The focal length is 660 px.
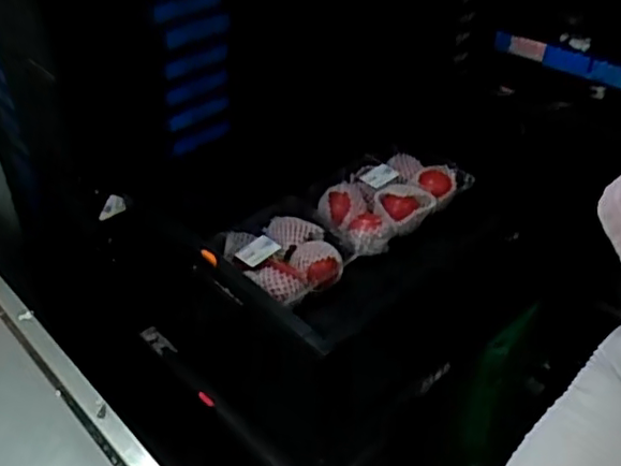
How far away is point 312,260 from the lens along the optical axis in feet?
3.34

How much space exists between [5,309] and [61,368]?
11.7 centimetres

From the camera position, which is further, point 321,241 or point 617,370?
point 321,241

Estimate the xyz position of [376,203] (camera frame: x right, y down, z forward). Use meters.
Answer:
(0.111, -0.049, 1.111)

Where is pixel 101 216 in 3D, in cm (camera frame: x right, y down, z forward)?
(-28.5, -2.3, 88.7)

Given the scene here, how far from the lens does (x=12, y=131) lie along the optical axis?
100.8 centimetres

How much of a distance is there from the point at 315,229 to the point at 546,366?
742 mm

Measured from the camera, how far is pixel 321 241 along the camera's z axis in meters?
1.03

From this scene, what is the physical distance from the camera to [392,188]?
1128 millimetres

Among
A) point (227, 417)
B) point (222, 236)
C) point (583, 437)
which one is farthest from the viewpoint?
point (222, 236)

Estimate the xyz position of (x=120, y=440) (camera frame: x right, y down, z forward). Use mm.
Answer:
(-160, 175, 547)

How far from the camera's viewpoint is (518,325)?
101.9 centimetres

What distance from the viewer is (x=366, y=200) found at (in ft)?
3.69

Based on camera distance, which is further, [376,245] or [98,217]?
[376,245]

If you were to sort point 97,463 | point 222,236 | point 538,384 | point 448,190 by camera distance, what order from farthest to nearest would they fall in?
point 538,384
point 448,190
point 222,236
point 97,463

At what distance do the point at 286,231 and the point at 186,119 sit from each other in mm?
257

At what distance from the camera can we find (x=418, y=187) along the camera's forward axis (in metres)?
1.14

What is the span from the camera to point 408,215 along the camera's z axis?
1.10 metres

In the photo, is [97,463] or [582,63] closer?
[97,463]

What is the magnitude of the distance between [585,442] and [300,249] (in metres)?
0.71

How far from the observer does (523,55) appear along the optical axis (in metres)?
1.40

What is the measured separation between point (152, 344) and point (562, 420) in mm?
700

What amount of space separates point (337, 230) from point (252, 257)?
17.6 centimetres
